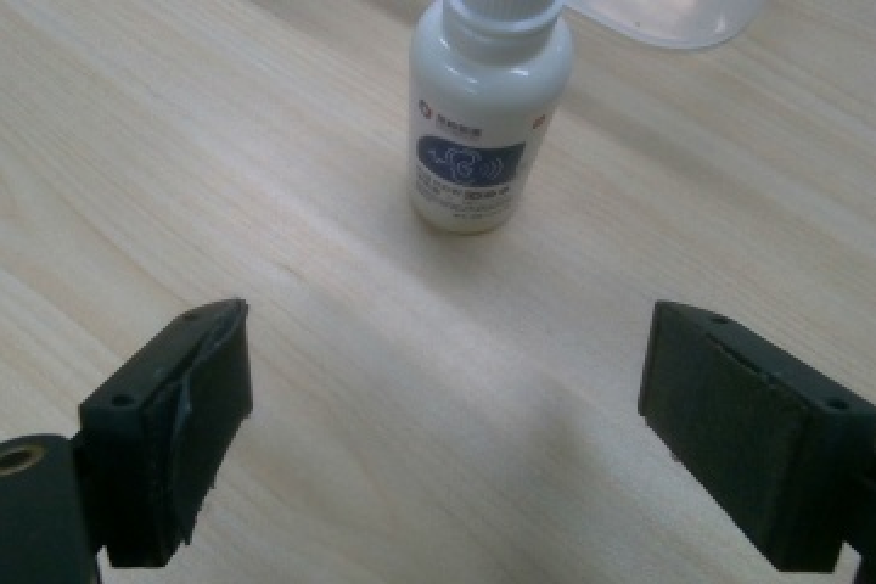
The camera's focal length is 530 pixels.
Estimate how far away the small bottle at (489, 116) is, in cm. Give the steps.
True size ≈ 2.7 cm
Opposite edges: (410, 116), (551, 116)
Size in pixels = 551 - 410 = 141 px
Depth = focal length · true size / size in pixels = 530 · 2.7 / 141 = 10.1 cm
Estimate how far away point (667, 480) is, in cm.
12.0
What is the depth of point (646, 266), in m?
0.137
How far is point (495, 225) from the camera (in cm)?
13.7
